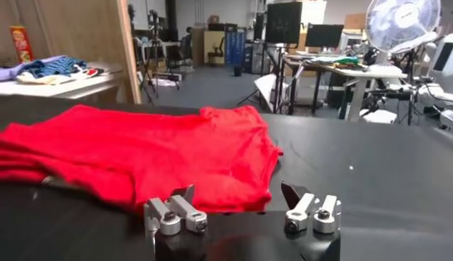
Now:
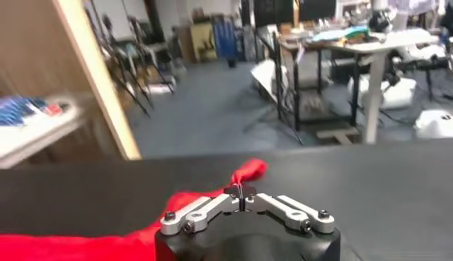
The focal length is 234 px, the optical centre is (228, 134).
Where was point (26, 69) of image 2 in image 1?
[66, 37]
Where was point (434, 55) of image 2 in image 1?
[401, 88]
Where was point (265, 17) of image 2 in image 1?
[274, 35]
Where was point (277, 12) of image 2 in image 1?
[285, 32]
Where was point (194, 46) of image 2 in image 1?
[204, 49]
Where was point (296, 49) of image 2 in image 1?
[297, 66]
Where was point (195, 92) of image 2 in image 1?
[198, 91]
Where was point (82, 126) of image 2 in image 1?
[107, 91]
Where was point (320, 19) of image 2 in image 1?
[325, 47]
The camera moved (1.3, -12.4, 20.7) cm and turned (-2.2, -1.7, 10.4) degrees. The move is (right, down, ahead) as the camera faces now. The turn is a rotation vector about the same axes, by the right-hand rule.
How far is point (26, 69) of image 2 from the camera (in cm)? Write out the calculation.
In image 1: (66, 37)
Lens distortion: small
With the camera's turn undone = (66, 37) rotated by (2.2, 1.7, -10.4) degrees = (58, 59)
Parallax in x = 58 - 26 = 32 px
Pixels from centre = 58 - 228 = -170 px
Depth = (focal length × move right - pixels from centre × move ahead) / parallax = (234 × 1.3 - (-170) × 20.7) / 32 = (304.2 - (-3519)) / 32 = 3823.2 / 32 = 119.5 cm
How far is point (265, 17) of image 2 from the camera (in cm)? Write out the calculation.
In image 1: (274, 35)
Lens distortion: small
With the camera's turn undone = (274, 35) rotated by (2.2, 1.7, -10.4) degrees = (262, 16)
Parallax in x = 262 - 265 = -3 px, too small to triangulate
Depth ≈ 181.8 cm
